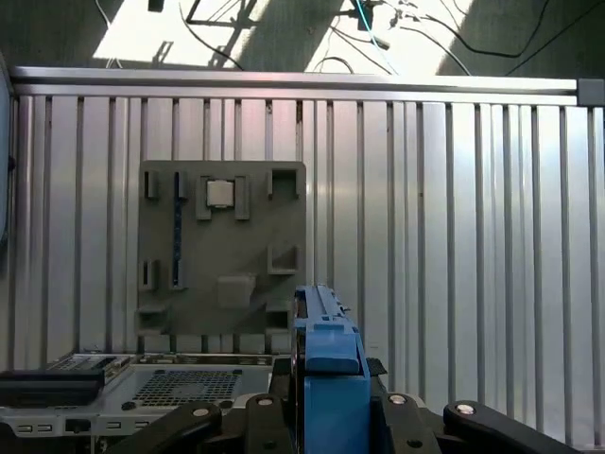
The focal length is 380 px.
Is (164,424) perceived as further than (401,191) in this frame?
No

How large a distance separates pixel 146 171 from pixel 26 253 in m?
0.187

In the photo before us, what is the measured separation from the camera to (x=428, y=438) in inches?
3.57

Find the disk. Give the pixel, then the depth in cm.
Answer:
(329, 345), 12.7 cm

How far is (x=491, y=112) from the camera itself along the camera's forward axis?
505 mm

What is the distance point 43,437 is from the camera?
0.294 metres

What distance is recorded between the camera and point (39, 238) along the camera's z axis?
0.468m

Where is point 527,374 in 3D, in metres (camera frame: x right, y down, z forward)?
(0.303, 0.190, 0.494)

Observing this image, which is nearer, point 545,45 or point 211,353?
point 211,353

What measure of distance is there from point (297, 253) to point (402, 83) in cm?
26.3

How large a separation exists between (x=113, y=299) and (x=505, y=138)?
1.826ft

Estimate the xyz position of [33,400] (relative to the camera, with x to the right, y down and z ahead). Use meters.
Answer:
(-0.226, 0.143, 0.314)

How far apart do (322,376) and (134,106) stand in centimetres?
46.9

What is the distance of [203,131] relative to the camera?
486mm

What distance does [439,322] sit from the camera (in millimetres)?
490

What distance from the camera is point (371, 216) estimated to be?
49.0cm

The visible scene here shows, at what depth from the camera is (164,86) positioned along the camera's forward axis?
0.485m

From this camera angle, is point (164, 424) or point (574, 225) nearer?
point (164, 424)
